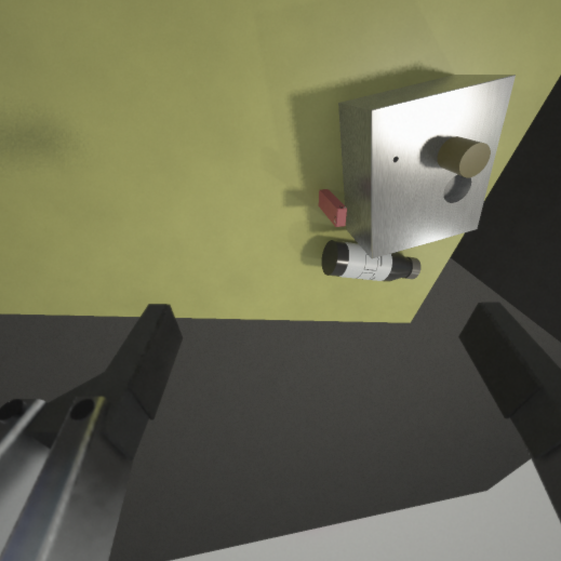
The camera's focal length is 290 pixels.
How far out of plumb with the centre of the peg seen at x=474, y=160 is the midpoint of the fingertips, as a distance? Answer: 17.4 cm
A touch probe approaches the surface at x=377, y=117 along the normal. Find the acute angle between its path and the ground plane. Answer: 89°
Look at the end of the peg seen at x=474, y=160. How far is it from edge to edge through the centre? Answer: 2.7 cm
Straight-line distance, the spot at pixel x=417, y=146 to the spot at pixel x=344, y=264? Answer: 13.9 cm
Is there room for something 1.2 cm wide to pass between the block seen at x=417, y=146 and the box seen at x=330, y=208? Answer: yes
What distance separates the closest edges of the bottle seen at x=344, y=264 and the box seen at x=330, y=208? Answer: 3.9 cm
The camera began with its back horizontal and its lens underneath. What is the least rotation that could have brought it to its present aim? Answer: 37°
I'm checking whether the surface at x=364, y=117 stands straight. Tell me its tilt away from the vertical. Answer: 0°
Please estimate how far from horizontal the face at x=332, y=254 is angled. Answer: 89°
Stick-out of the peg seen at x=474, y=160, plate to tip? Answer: 2.9 cm
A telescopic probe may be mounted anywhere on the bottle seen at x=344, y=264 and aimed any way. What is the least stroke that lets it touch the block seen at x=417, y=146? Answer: 0.9 cm
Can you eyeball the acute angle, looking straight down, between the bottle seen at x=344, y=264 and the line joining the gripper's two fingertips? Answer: 16°
